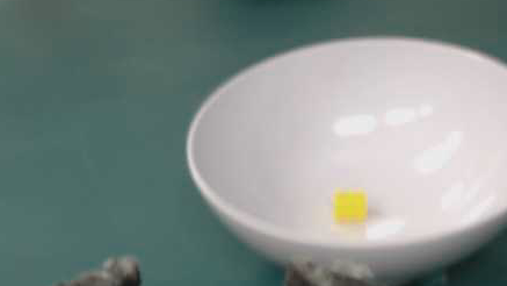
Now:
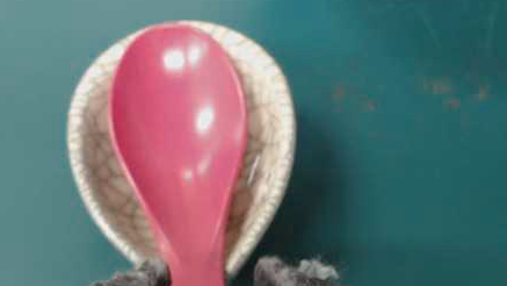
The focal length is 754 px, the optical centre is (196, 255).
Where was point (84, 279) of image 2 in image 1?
out of view
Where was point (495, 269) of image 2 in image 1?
out of view
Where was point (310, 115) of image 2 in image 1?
out of view
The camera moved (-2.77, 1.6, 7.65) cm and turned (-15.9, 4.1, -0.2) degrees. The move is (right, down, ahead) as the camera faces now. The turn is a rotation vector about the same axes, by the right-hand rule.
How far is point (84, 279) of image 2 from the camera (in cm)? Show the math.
Same point in image 1: out of view, so can't triangulate
Depth by eye ~ 22.9 cm
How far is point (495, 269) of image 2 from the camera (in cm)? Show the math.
Same point in image 1: out of view, so can't triangulate
Depth by eye ~ 21.7 cm
